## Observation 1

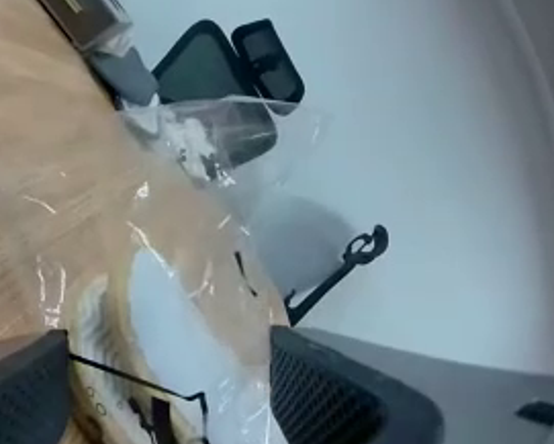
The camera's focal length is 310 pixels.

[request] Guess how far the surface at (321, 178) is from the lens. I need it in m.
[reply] 1.65
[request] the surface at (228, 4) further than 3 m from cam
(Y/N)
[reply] N.
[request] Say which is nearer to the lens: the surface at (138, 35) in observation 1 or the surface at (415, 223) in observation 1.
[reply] surface at (138, 35) in observation 1
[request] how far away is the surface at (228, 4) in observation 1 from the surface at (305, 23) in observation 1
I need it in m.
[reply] 0.40
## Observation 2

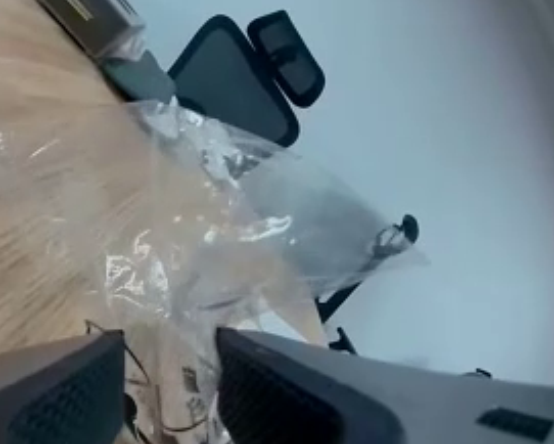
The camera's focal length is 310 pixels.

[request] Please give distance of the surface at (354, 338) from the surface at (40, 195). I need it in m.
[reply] 2.06
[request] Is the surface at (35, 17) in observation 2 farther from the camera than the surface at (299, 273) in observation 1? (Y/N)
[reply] N.
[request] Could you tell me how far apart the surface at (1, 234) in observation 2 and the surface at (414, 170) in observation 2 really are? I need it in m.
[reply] 1.78
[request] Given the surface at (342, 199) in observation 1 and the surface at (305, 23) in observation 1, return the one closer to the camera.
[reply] surface at (305, 23) in observation 1
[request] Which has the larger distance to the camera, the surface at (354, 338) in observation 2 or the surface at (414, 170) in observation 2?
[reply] surface at (354, 338) in observation 2
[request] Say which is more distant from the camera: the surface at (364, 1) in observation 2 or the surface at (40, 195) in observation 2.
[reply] surface at (364, 1) in observation 2
